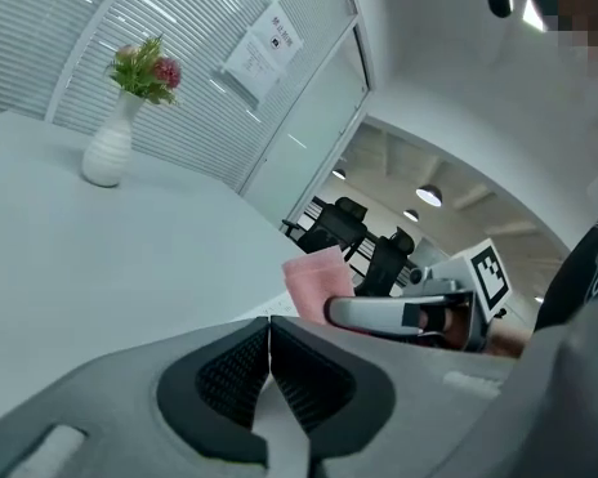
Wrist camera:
does the cloth at <316, 282> exceed 0.33 meters in distance from the camera

No.

How far is point <338, 295> from where the picture was taken? In metres, please. No need to be exact.

0.17 meters.

Tell me the distance between the camera and point <170, 160>. In metres, please. No need to be exact.

0.77 meters.

Which has the lower depth value, point <105, 197> or point <423, 177>?

Point <105, 197>.

Tell me the distance from the viewpoint to point <222, 228>. In metres, please. No need to be exact.

0.50 meters.

Does point <192, 188> or point <374, 77> sit farther from the camera?

Point <374, 77>.

